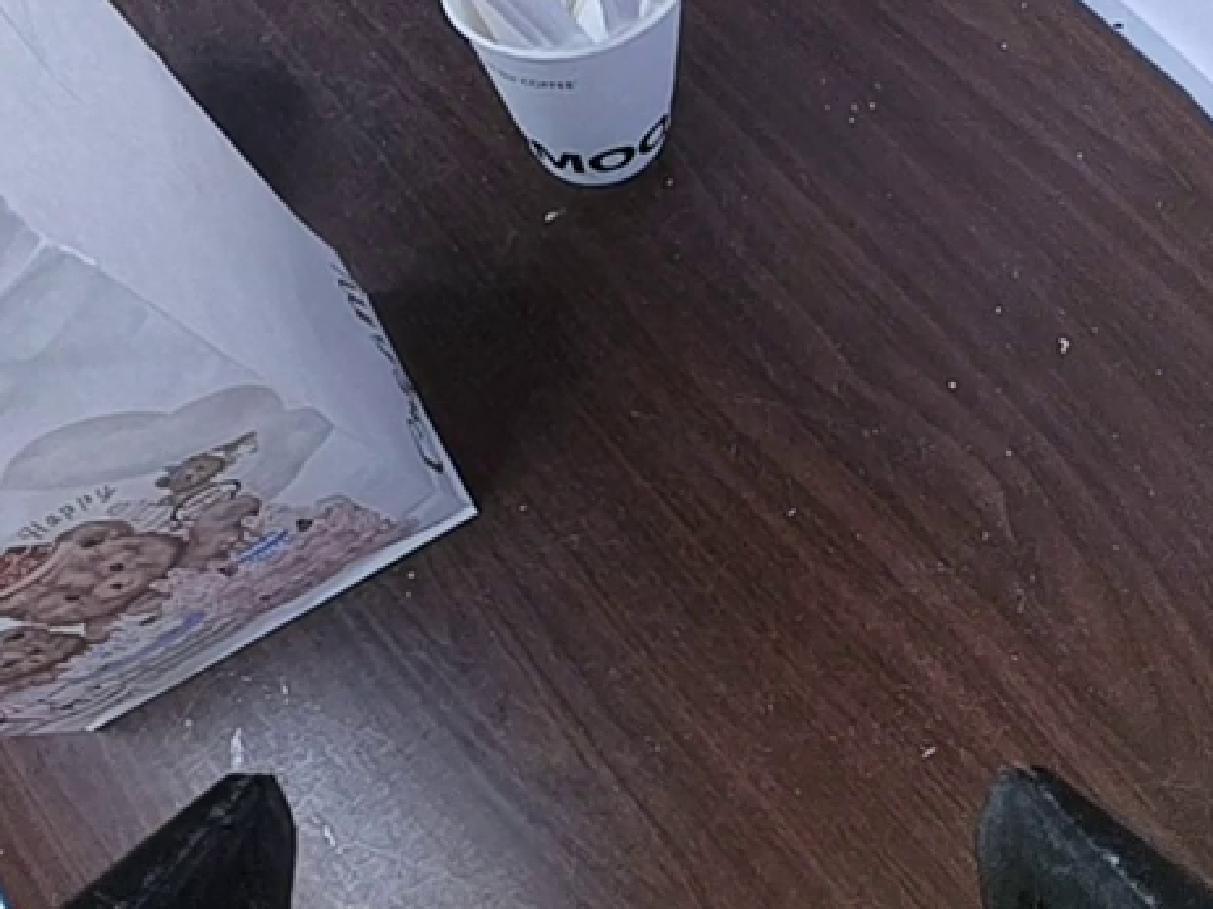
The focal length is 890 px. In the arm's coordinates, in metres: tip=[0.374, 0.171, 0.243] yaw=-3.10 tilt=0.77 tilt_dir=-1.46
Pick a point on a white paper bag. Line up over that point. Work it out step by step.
White paper bag: pixel (98, 420)
Spot straight below the gripper: (677, 729)
Offset right in the picture ~ -0.103 m
Offset up in the picture ~ 0.063 m
Picture right, in the arm's axes = (cos(yaw), sin(yaw)) = (cos(-3.10), sin(-3.10)) = (-0.999, -0.042)
Picture up, in the arm's axes = (-sin(yaw), cos(yaw)) = (0.042, -0.999)
Move = offset right * picture right + offset up * picture up = -0.103 * (-0.999, -0.042) + 0.063 * (0.042, -0.999) = (0.106, -0.059) m
Goal = tip + move = (0.374, 0.171) + (0.106, -0.059) = (0.480, 0.112) m
Distance to move = sqrt(0.106**2 + (-0.059)**2) = 0.121 m
Lined up before moving (within 0.02 m)? 0.121 >= 0.02, so no
